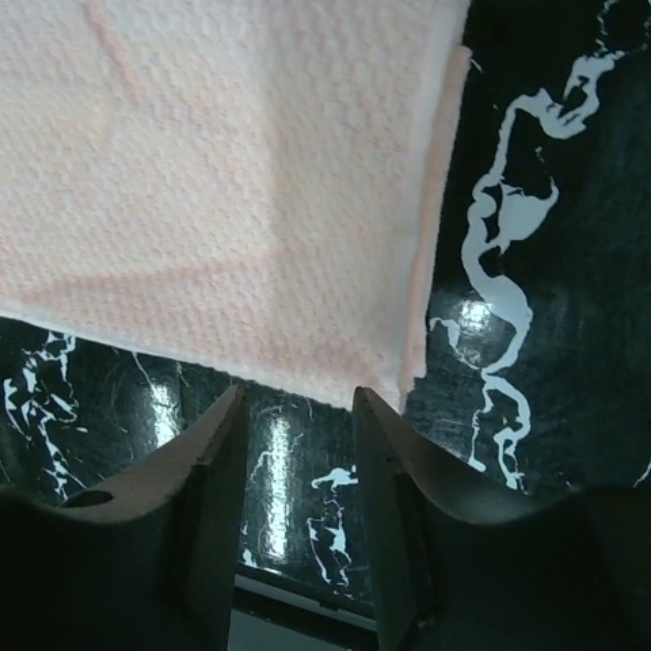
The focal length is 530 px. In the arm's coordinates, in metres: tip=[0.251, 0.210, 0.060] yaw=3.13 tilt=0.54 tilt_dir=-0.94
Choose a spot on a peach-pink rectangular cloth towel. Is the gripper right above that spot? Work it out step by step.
Peach-pink rectangular cloth towel: pixel (200, 182)
Going straight down, the gripper lands at: (334, 349)
Error right in the image ~ -0.043 m
Error up in the image ~ 0.053 m
Image right, in the arm's axes = (cos(yaw), sin(yaw)) = (cos(3.13), sin(3.13)) = (-1.000, 0.012)
Image up, in the arm's axes = (-sin(yaw), cos(yaw)) = (-0.012, -1.000)
Move = error right * image right + error up * image up = -0.043 * (-1.000, 0.012) + 0.053 * (-0.012, -1.000) = (0.042, -0.054) m
Target = tip + move = (0.251, 0.210) + (0.042, -0.054) = (0.293, 0.156) m
Length of the move = sqrt(0.042**2 + (-0.054)**2) = 0.068 m
Lined up (within 0.02 m)? 0.068 >= 0.02, so no
